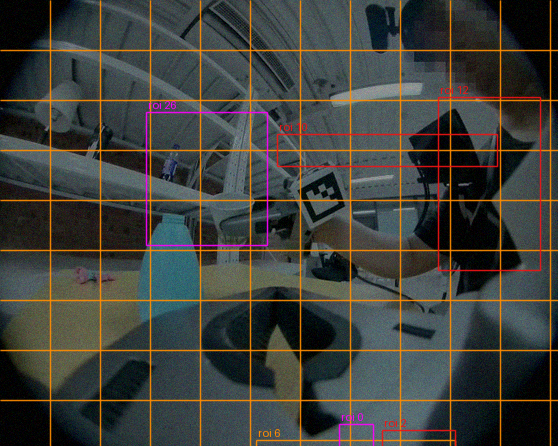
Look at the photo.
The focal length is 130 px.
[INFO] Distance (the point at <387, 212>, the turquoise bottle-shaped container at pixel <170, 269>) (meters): 5.77
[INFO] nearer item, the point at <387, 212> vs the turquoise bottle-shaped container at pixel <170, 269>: turquoise bottle-shaped container at pixel <170, 269>
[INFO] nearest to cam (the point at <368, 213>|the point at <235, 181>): point at <235, 181>
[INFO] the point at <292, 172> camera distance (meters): 2.84
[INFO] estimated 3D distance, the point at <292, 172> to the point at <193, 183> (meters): 2.27
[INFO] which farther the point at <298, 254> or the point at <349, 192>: point at <349, 192>
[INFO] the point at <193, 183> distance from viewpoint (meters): 0.97
